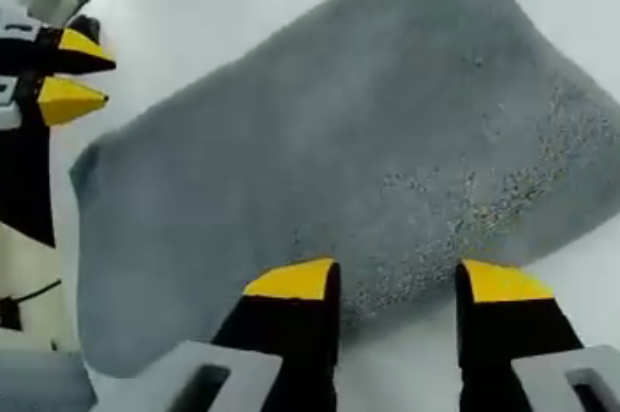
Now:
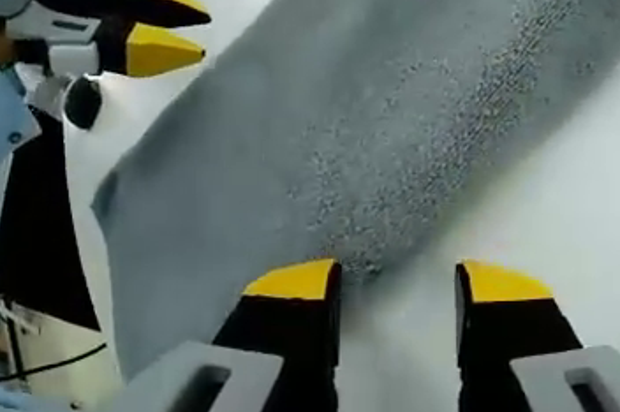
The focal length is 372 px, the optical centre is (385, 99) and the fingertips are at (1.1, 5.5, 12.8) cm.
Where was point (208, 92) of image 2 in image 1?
[193, 107]
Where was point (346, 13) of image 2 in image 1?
[353, 75]
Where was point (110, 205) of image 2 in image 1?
[88, 179]
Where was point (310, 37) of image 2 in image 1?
[312, 88]
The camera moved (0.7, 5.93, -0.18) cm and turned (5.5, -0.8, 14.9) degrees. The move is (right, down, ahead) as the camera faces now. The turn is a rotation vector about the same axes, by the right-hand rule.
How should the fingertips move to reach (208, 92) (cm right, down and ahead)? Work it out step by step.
Same point in image 1: (193, 107)
Lens distortion: significant, but it mostly cancels in the depth
With the camera's turn undone = (193, 107) rotated by (-5.5, 0.8, -14.9) degrees = (210, 191)
Parallax in y = 191 − 92 = 99 px
Pixels from centre = 191 − 99 = 92 px
Depth = (focal length × move down − pixels from centre × move ahead) / parallax = (372 × 5.93 − 92 × (-0.18)) / 99 = (2205.96 − (-16.56)) / 99 = 2222.52 / 99 = 22.4 cm
Right of the camera ≈ -11.6 cm
Down from the camera ≈ -0.4 cm
From the fingertips = (right, down, depth) − fingertips = (-11.6, -0.4, 22.4) − (1.1, 5.5, 12.8) = (-12.7, -5.9, 9.6) cm
Between the fingers? no
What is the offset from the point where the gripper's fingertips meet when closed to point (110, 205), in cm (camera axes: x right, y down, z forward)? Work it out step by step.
Same point in image 1: (88, 179)
Lens distortion: too large to triangulate
Estimated depth ≈ 21.7 cm
Right of the camera ≈ -21.0 cm
Down from the camera ≈ 8.1 cm
From the fingertips = (right, down, depth) − fingertips = (-21.0, 8.1, 21.7) − (1.1, 5.5, 12.8) = (-22.1, 2.6, 8.9) cm
Between the fingers? no
